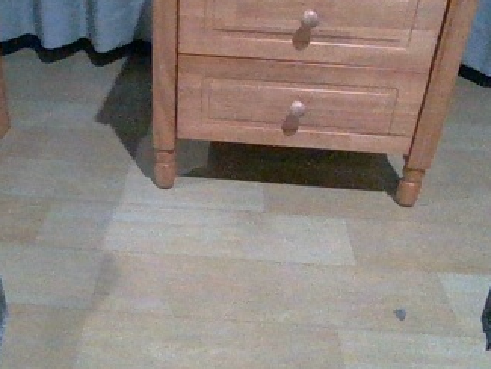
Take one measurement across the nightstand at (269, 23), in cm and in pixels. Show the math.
Actual size ≈ 42.7 cm
Endpoints: (152, 15), (466, 38)
Size in pixels = sqrt((466 - 152)^2 + (38 - 15)^2) = 315 px
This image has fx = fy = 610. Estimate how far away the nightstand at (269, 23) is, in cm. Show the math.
Depth = focal length * actual size / size in pixels = 610 * 42.7 / 315 = 82.7 cm
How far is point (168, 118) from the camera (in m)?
0.923
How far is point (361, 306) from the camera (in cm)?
80.7
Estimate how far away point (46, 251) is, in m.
0.893
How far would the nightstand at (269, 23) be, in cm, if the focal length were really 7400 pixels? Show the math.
Depth = focal length * actual size / size in pixels = 7400 * 42.7 / 315 = 1003.1 cm
